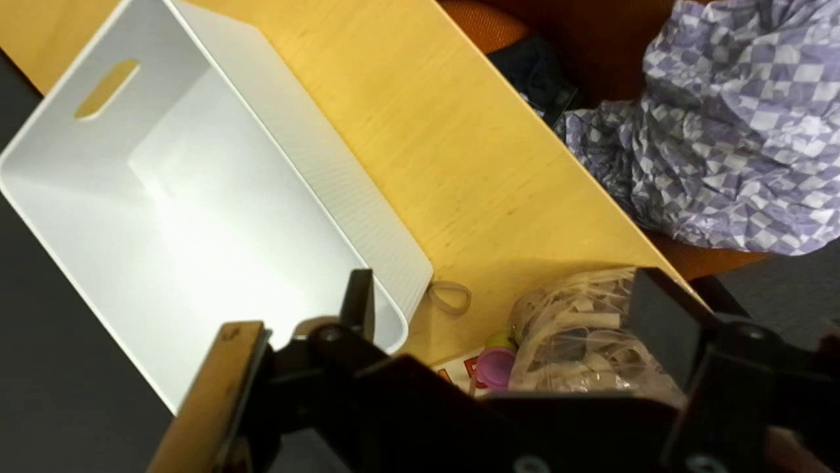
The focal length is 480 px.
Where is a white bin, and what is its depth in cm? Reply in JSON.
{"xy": [197, 199], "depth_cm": 62.8}
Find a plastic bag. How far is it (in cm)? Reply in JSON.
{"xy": [581, 355], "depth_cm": 38.4}
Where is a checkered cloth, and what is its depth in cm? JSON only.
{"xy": [713, 155], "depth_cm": 44.5}
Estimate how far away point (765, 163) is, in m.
0.415
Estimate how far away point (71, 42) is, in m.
0.632
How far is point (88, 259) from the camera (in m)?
0.517
